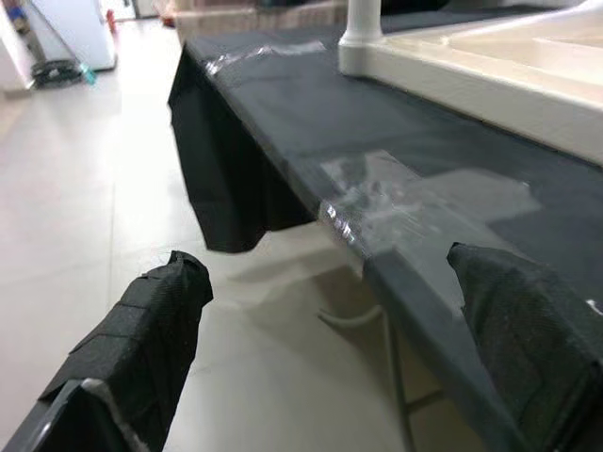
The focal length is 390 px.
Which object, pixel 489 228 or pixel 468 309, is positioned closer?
pixel 468 309

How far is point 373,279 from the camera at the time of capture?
0.630 ft

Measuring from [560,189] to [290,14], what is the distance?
3.829 ft

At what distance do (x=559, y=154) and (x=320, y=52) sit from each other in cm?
38.5

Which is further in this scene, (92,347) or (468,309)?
(468,309)

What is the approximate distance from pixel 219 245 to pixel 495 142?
0.789 metres

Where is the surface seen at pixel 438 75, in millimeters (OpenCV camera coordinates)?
(128, -145, 367)

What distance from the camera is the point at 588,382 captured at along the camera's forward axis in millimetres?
62

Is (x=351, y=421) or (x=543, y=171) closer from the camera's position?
(x=543, y=171)

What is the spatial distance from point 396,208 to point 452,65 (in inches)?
8.41

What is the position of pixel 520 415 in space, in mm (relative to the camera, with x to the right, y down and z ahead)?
(42, 37, 75)

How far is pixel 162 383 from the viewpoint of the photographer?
75 mm

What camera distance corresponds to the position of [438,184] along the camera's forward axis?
0.793 feet

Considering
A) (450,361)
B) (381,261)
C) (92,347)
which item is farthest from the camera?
(381,261)

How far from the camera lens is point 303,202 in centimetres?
27.2

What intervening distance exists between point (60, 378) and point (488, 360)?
0.279 ft

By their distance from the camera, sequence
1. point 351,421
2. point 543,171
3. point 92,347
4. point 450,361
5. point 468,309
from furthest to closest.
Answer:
point 351,421, point 543,171, point 450,361, point 468,309, point 92,347

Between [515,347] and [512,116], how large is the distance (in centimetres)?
28.6

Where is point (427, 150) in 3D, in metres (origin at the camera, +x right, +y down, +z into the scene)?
(0.090, -0.057, 0.284)

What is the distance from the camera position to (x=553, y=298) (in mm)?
70

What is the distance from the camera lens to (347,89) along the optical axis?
16.03 inches

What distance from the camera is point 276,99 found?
1.283 feet

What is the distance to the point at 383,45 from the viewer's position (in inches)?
16.89
